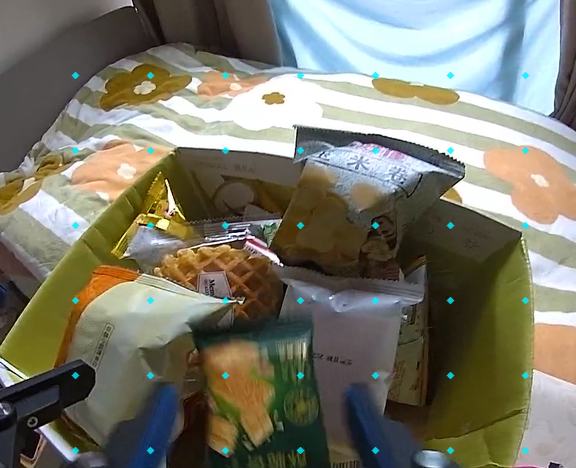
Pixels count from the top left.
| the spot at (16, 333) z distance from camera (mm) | 199 |
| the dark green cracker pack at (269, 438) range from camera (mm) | 96 |
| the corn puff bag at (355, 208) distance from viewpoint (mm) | 174 |
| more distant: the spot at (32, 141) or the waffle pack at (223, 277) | spot at (32, 141) |
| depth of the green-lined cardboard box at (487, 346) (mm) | 191 |
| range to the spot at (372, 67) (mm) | 1320 |
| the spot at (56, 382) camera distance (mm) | 100 |
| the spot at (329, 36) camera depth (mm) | 1303 |
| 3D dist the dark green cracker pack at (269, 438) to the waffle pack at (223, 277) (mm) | 125 |
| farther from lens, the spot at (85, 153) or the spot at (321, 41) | spot at (321, 41) |
